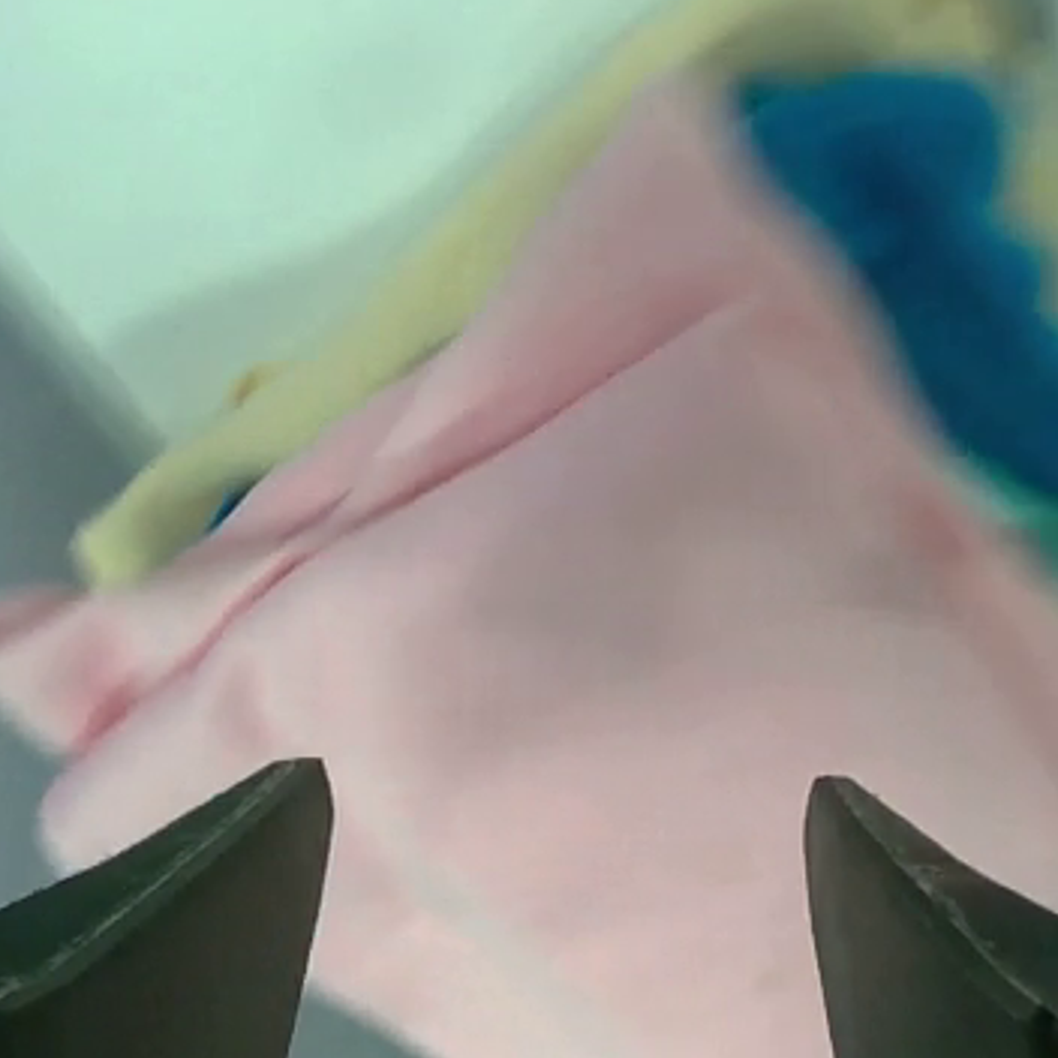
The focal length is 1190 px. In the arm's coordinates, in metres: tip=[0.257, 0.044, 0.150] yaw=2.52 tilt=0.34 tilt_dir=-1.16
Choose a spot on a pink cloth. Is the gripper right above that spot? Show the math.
Pink cloth: pixel (638, 572)
Where the gripper would land: (691, 524)
Error right in the image ≈ -0.009 m
Error up in the image ≈ -0.010 m
Image right, in the arm's axes = (cos(yaw), sin(yaw)) = (cos(2.52), sin(2.52)) = (-0.813, 0.582)
Image up, in the arm's axes = (-sin(yaw), cos(yaw)) = (-0.582, -0.813)
Move = error right × image right + error up × image up = -0.009 × (-0.813, 0.582) + (-0.010) × (-0.582, -0.813) = (0.013, 0.003) m
Goal = tip + move = (0.257, 0.044) + (0.013, 0.003) = (0.270, 0.047) m
Length of the move = √(0.013² + 0.003²) = 0.013 m
Lined up (within 0.02 m)? 0.013 < 0.02, so yes
